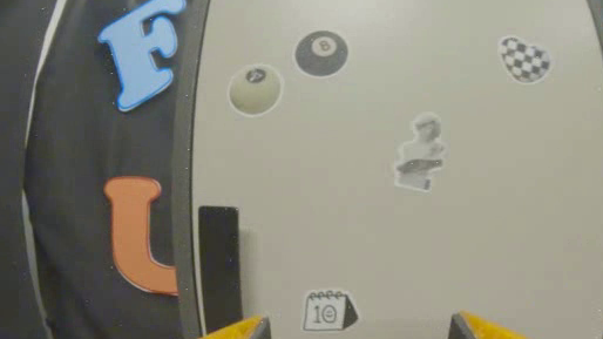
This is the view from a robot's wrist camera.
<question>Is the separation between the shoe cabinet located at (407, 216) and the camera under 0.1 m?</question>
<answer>no</answer>
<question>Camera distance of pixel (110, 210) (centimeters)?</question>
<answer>roughly 87.1 cm</answer>
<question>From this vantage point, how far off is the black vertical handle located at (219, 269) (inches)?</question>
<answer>roughly 10.5 in</answer>
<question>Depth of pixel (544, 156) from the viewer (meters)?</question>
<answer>roughly 0.254 m</answer>
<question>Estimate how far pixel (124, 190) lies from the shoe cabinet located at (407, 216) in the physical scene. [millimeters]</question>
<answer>roughly 793 mm</answer>
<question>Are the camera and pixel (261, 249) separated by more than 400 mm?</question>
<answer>no</answer>
